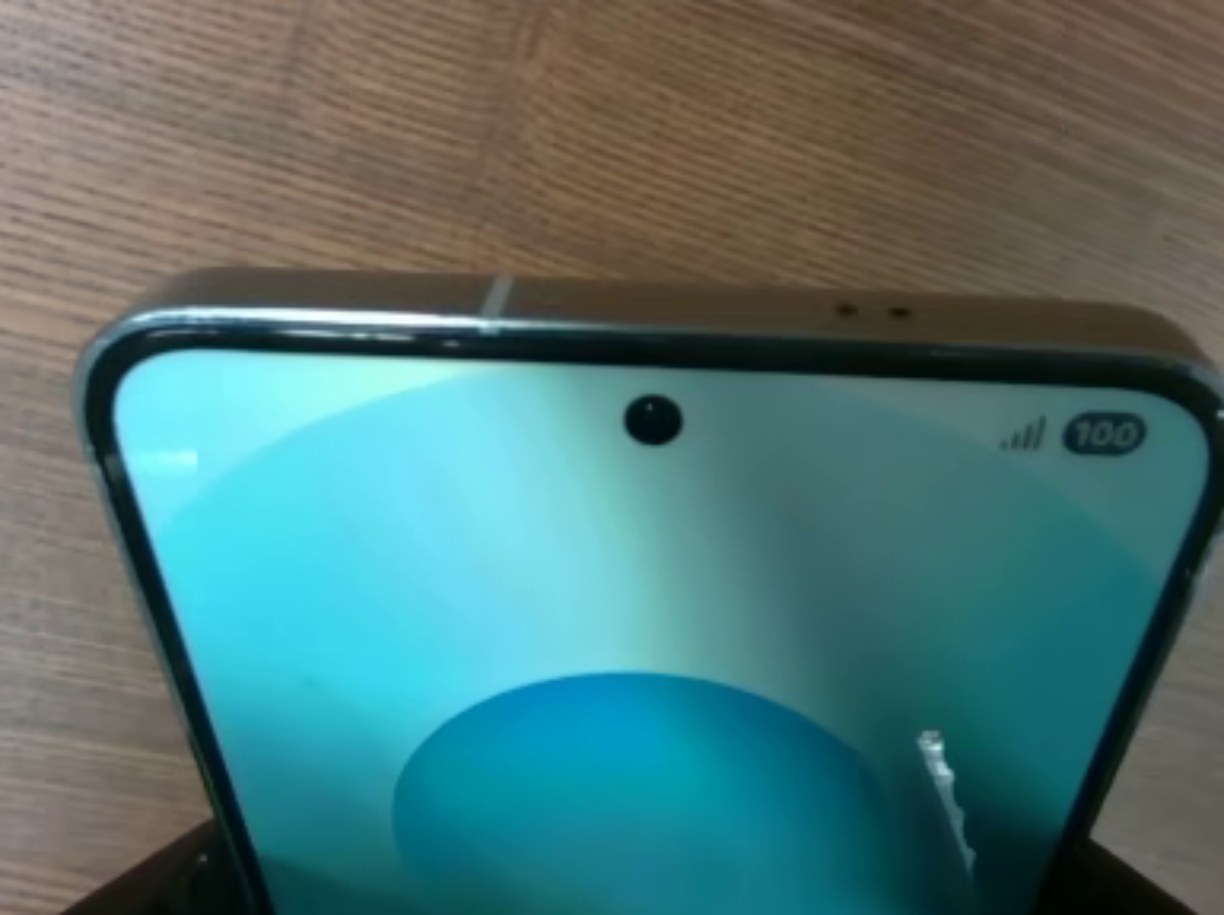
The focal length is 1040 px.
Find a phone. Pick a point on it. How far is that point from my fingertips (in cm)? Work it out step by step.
Where the fingertips would meet: pixel (645, 877), depth: about 9.5 cm
Phone: pixel (666, 582), depth: about 7.2 cm
Forward = object depth - fingertip depth = 7.2 - 9.5 = -2.3 cm
Right of the fingertips: about 0.2 cm
Down from the fingertips: about -2.9 cm
Total distance = sqrt(forward^2 + right^2 + down^2) = sqrt((-2.3)^2 + 0.2^2 + (-2.9)^2) = 3.7 cm
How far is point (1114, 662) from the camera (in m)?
0.075
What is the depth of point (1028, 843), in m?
0.084
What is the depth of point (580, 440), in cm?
6.6
